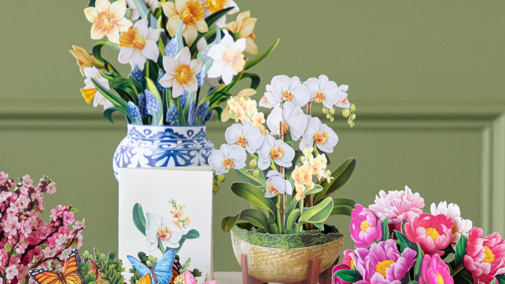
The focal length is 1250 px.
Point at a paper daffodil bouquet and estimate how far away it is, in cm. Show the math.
Pixel: (167, 53)
Edge pixels: (78, 61), (276, 42)
Span in the image = sqrt((276 - 78)**2 + (61 - 42)**2) = 199 px
Physical span ~ 26.5 cm
Depth = focal length * physical span / span in the image = 1250 * 26.5 / 199 = 166.5 cm
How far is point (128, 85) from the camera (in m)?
1.69
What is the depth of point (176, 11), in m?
1.65
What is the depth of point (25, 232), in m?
1.51
